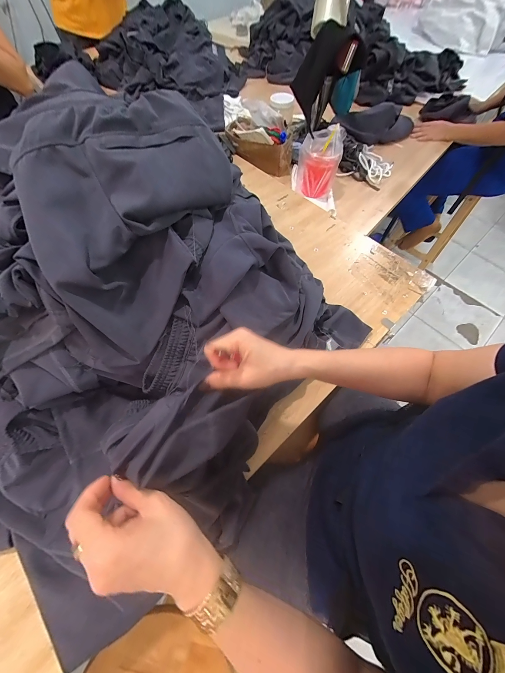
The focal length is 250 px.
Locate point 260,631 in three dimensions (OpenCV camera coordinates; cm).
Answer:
(0.7, 25.7, 21.3)

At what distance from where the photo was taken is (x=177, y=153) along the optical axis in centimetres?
35.2

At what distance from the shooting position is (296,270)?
44.7cm

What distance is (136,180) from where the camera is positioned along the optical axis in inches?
12.69

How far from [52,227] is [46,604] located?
1.673 ft

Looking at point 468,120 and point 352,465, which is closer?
point 352,465

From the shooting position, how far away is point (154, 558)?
20.2 centimetres

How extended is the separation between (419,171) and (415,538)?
44.92 inches

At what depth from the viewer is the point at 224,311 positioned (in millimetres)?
376

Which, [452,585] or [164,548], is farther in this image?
[164,548]

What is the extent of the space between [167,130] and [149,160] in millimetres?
56

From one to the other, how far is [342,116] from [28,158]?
3.441ft

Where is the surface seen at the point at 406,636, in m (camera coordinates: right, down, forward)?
(0.096, 0.188, 0.153)

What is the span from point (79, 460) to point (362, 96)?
5.187 ft

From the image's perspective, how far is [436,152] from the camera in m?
0.948

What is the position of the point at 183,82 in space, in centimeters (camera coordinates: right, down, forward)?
(-29.3, -108.4, 104.4)

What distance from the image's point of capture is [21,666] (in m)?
0.324

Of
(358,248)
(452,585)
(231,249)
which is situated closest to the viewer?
(452,585)

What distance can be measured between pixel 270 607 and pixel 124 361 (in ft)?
1.084

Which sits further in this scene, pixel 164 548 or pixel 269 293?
pixel 269 293

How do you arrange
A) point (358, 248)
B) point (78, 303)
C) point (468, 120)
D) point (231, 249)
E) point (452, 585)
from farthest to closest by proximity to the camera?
point (468, 120) → point (358, 248) → point (231, 249) → point (78, 303) → point (452, 585)

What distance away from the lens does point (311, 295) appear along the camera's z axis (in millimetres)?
483

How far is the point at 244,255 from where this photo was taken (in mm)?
378
